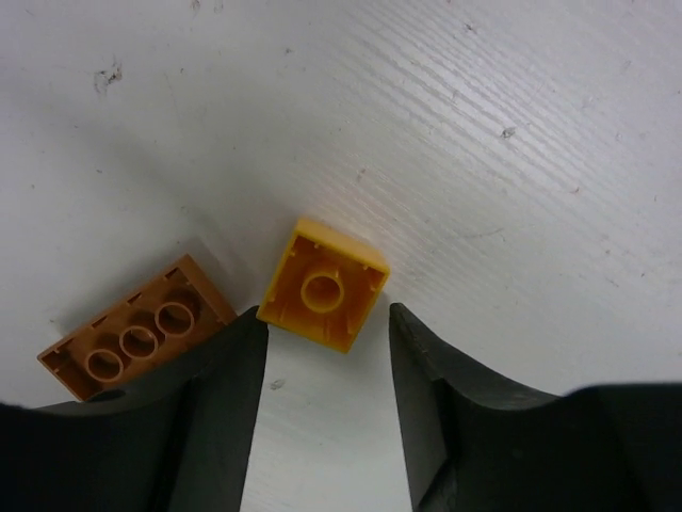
Camera-to-upside-down yellow brick at (323, 299) range?
A: 6.5 cm
B: 3.1 cm
C: 13.7 cm
D: 1.5 cm
C
you're the gripper. is the upside-down brown brick at (137, 330) less than 10 cm from your fingertips?
A: Yes
B: No
A
